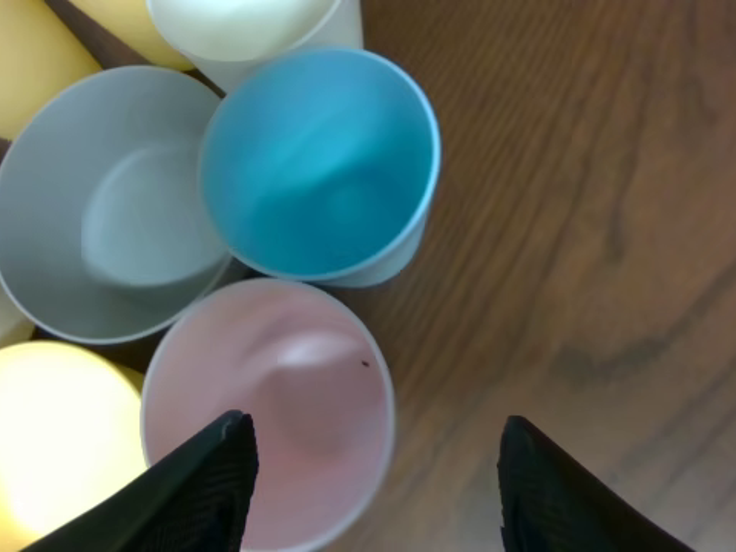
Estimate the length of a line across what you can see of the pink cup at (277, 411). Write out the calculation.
Real size ~ 7.5 cm
Opposite edges: (178, 323), (372, 497)
Apparent size = sqrt((372 - 178)**2 + (497 - 323)**2) = 261 px
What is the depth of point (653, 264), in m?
0.209
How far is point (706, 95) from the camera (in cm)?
21.8
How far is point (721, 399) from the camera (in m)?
0.195
